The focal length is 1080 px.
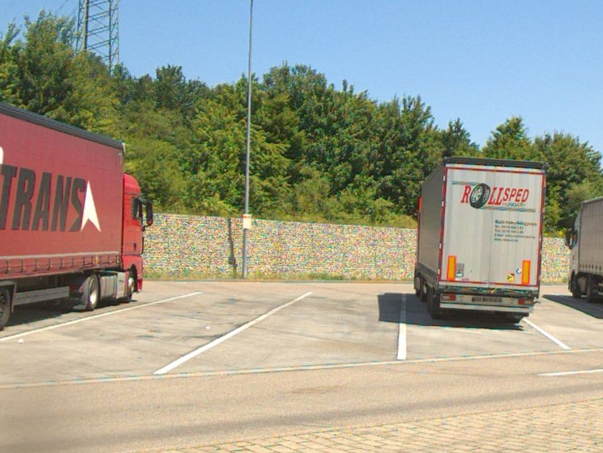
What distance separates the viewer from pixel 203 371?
1615cm

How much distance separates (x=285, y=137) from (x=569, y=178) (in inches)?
876

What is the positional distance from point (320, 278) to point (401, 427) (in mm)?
41141

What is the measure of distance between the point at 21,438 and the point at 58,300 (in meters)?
16.0

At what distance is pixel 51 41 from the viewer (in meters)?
46.5

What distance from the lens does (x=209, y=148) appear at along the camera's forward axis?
52.8 metres

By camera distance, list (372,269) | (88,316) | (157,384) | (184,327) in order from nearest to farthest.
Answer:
(157,384)
(184,327)
(88,316)
(372,269)

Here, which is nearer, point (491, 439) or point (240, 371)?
point (491, 439)

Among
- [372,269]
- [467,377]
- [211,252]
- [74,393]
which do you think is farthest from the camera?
[372,269]

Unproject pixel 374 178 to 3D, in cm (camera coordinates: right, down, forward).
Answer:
(407, -251, 5981)

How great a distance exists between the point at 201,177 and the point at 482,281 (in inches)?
1040

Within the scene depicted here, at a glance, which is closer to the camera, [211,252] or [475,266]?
[475,266]

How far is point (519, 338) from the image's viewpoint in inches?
936

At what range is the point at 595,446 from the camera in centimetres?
858

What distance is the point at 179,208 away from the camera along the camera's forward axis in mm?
49376

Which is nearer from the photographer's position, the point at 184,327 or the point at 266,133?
the point at 184,327

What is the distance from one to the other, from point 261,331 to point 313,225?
2911 cm

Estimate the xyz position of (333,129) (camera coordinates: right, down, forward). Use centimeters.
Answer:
(173, -492, 5767)

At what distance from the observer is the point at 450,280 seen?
2645 cm

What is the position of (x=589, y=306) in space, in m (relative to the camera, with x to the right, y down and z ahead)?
(10.42, 2.73, 38.08)

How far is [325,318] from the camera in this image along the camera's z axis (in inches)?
1080

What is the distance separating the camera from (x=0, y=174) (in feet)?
66.7

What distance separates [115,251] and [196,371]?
12.5 metres
